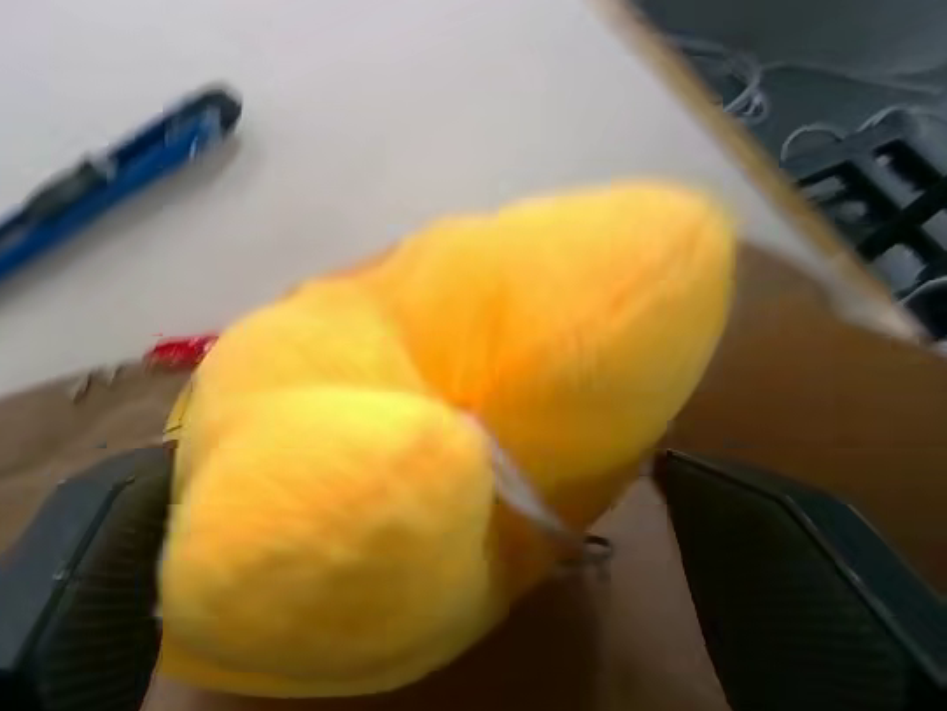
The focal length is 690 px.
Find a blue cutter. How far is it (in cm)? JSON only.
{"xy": [81, 193], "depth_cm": 17.6}
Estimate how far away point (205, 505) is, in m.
0.07
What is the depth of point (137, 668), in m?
0.08
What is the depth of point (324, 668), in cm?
6.7
